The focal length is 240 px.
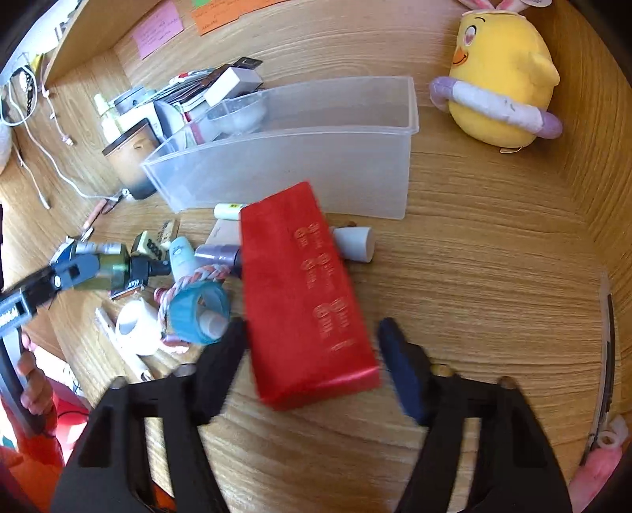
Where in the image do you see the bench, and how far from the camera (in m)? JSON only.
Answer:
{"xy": [473, 276], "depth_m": 0.129}

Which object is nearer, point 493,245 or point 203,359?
point 203,359

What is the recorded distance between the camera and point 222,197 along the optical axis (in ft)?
0.716

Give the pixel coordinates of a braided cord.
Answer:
(197, 274)

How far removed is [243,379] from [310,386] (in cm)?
5.7

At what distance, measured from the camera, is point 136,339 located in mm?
133

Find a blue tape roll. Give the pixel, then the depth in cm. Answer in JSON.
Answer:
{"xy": [195, 310], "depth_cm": 12.2}

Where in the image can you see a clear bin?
(300, 166)

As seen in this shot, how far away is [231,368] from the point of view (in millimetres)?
87

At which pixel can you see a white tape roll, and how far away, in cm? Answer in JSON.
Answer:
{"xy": [136, 327], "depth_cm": 13.4}

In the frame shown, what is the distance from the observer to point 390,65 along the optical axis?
0.260m

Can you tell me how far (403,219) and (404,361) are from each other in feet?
0.386

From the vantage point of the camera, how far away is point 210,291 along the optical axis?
0.134 metres

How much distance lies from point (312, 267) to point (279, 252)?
0.88 inches

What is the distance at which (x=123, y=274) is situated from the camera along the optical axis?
5.77 inches

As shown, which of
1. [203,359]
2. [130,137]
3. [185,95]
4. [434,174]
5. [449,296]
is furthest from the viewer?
[185,95]

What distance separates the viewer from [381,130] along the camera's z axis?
11.5 centimetres

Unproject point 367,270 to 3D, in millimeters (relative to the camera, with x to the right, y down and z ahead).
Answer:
(36, 5, 152)

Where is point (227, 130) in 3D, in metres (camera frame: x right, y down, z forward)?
(-0.124, -0.195, 0.308)

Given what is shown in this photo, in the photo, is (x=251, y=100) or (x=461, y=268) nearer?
(x=461, y=268)

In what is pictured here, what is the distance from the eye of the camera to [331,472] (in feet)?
0.279

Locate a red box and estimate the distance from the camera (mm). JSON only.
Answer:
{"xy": [303, 300], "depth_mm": 113}

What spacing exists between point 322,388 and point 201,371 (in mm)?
48
